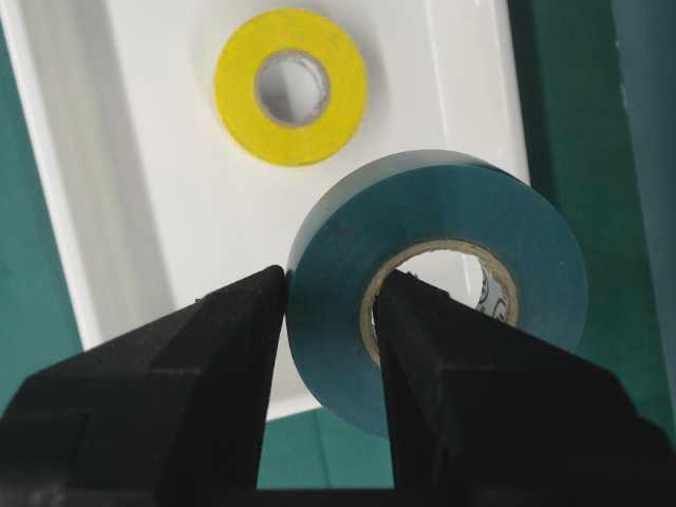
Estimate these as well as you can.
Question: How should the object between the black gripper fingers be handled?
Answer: Keep a firm but gentle grip on its ring so that it neither slips nor deforms.

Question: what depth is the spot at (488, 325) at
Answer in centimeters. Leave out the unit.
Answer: 10.9

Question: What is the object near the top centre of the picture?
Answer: A roll of yellow tape.

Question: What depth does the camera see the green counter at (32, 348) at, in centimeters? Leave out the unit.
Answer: 33.9

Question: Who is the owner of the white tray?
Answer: The photo cannot show that.

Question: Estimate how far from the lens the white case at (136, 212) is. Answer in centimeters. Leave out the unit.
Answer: 34.0

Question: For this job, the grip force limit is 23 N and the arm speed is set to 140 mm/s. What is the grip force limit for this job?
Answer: It is 23 N.

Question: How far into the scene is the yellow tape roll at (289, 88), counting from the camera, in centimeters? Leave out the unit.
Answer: 33.6

